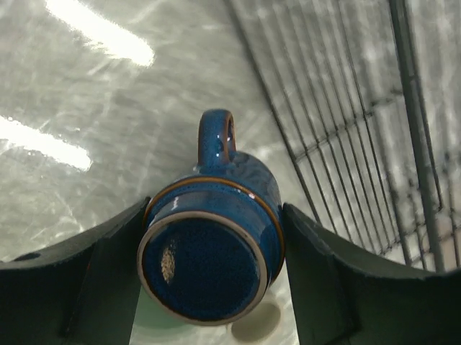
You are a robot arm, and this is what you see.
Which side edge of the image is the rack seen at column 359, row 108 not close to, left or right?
left

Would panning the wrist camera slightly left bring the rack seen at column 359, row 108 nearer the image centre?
no

